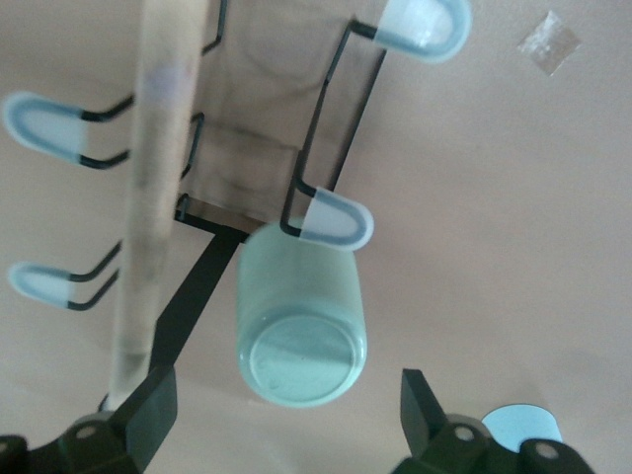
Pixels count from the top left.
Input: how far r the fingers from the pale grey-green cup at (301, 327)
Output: 2.2 cm.
